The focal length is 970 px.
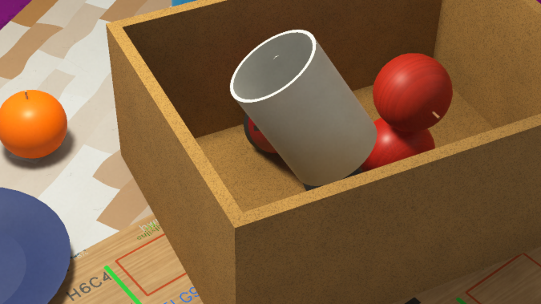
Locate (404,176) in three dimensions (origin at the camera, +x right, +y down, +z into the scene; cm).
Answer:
(10.8, 2.0, 78.6)

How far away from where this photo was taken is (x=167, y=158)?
85.8cm

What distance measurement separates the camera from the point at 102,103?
111.1 cm

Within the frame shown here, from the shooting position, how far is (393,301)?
35.26 inches

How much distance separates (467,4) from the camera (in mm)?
1058

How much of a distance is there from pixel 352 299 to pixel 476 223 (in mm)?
131

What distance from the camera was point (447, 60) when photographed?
1.128 m

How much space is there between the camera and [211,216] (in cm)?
78.0

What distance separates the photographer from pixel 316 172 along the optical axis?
84.1 centimetres

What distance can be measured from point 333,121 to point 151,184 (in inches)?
8.86

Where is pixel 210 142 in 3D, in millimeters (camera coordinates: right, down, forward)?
(-66, -10, 1057)

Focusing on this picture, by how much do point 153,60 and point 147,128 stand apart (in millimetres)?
101

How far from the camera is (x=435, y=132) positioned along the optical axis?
3.525ft

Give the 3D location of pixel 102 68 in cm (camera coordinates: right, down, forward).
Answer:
(-20.2, -10.0, 116.1)

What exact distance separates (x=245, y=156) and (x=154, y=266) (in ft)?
0.583

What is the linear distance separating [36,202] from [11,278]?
0.089 metres

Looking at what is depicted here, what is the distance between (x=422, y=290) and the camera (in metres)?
0.907
